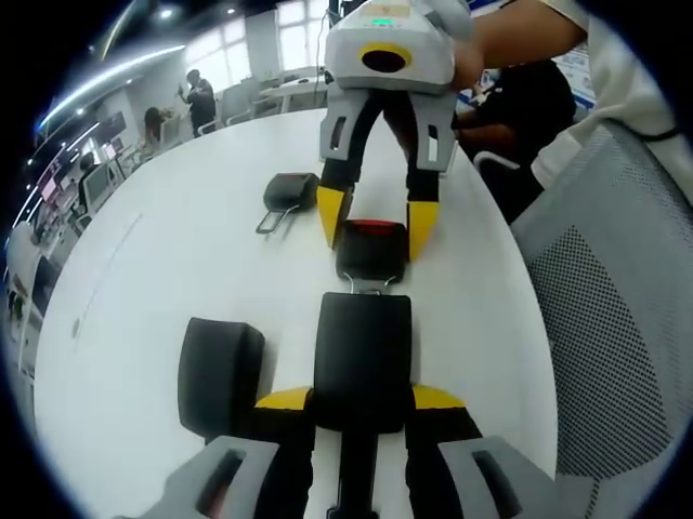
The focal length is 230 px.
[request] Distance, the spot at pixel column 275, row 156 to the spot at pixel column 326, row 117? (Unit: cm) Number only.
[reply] 21.2
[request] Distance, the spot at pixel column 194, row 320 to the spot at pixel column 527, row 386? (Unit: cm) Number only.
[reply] 22.9
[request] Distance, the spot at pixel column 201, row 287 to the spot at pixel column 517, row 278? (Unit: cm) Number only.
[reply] 28.1
